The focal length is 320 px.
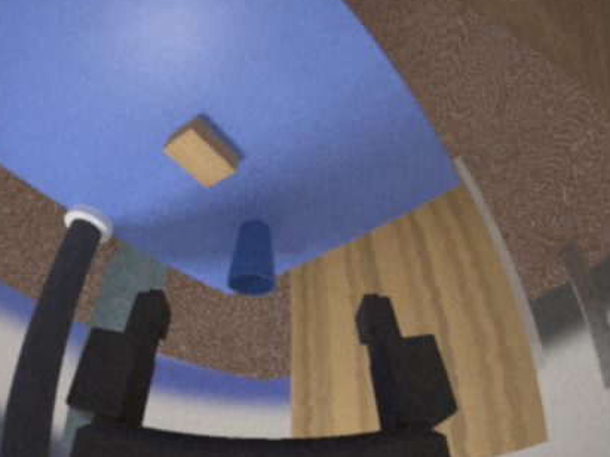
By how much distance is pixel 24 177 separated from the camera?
36.7 cm

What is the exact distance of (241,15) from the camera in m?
0.240

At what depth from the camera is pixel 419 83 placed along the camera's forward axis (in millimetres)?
1203

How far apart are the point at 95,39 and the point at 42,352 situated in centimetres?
37.6

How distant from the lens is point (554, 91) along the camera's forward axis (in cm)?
118.7

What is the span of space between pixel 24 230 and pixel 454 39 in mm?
3177

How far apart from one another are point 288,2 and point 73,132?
0.315 metres

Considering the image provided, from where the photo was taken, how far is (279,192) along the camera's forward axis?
1.411 feet

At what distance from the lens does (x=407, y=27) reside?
1.003m

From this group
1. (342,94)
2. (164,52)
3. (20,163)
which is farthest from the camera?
(20,163)

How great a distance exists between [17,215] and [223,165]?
254.8 cm

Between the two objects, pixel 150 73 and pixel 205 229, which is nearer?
pixel 150 73

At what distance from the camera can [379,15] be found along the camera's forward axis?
38.07 inches

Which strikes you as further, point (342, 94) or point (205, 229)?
point (205, 229)

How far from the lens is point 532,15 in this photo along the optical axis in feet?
1.146

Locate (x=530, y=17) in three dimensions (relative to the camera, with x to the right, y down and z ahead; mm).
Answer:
(403, -343, 357)

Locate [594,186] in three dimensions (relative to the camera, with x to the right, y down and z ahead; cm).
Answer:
(234.5, -26.4, 177.5)
